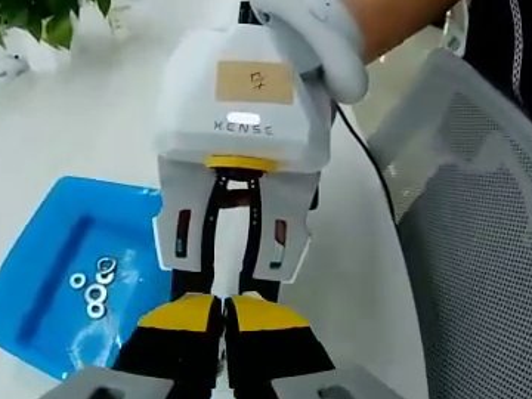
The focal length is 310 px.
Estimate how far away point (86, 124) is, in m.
0.433
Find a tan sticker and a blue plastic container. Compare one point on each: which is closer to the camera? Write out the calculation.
Tan sticker: pixel (246, 80), depth ~ 10.1 cm
Blue plastic container: pixel (28, 312), depth ~ 20.3 cm
Comparison: 10.1 < 20.3
Closer to the camera: tan sticker
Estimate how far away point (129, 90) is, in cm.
51.0
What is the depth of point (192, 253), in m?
0.161
